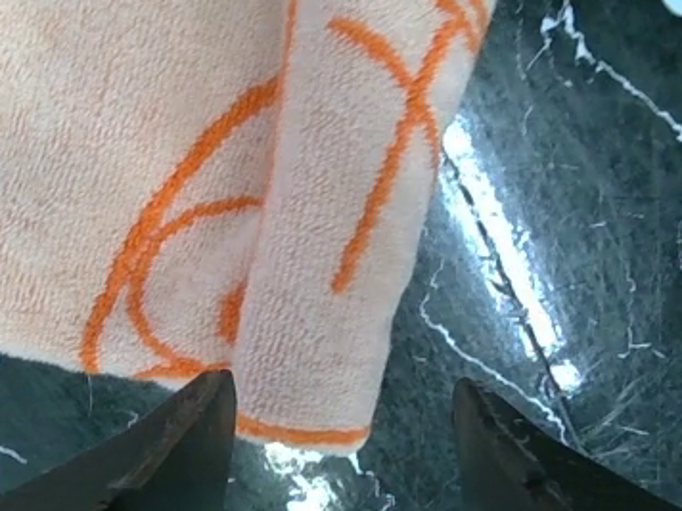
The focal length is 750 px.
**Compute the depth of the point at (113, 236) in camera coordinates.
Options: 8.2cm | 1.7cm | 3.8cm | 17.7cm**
17.7cm

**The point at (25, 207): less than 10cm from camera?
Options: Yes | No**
No

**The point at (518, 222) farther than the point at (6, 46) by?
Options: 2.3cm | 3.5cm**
3.5cm

